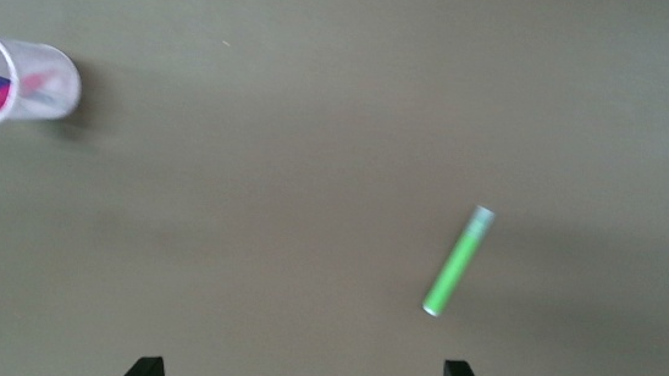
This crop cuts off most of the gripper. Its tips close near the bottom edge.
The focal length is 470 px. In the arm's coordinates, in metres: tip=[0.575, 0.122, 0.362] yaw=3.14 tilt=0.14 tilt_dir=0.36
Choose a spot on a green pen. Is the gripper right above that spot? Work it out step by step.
Green pen: at (469, 241)
Spot straight below the gripper: (370, 199)
Offset right in the image ≈ 0.107 m
Offset up in the image ≈ -0.044 m
Image right, in the arm's axes = (cos(yaw), sin(yaw)) = (cos(3.14), sin(3.14)) = (-1.000, 0.002)
Image up, in the arm's axes = (-sin(yaw), cos(yaw)) = (-0.002, -1.000)
Move = offset right * image right + offset up * image up = 0.107 * (-1.000, 0.002) + (-0.044) * (-0.002, -1.000) = (-0.107, 0.044) m
Target = tip + move = (0.575, 0.122) + (-0.107, 0.044) = (0.468, 0.166) m
Distance to move = sqrt((-0.107)^2 + 0.044^2) = 0.116 m
Lined up (within 0.02 m)? 0.116 >= 0.02, so no
